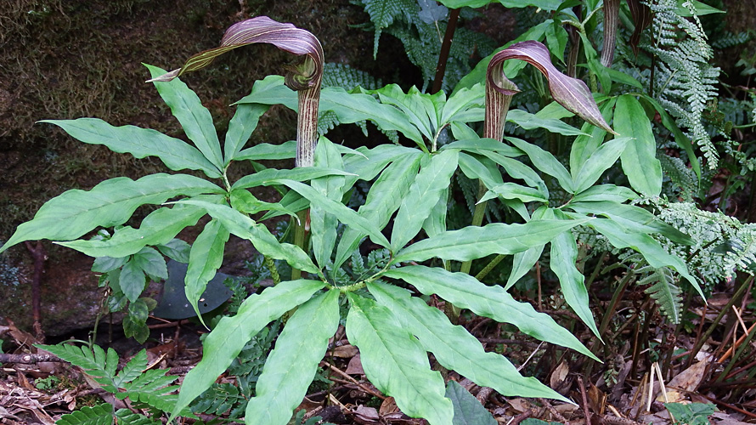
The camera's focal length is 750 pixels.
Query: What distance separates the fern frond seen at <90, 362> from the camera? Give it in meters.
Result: Approx. 0.650 meters.
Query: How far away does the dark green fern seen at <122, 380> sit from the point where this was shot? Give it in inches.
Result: Approx. 24.9 inches.
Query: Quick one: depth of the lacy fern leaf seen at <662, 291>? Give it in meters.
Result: Approx. 0.658 meters.
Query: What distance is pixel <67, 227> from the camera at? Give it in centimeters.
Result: Approx. 55.3 centimeters.
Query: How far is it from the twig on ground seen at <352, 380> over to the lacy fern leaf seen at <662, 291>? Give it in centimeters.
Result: Approx. 30.5 centimeters.
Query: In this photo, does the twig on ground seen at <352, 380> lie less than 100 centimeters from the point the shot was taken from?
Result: Yes.
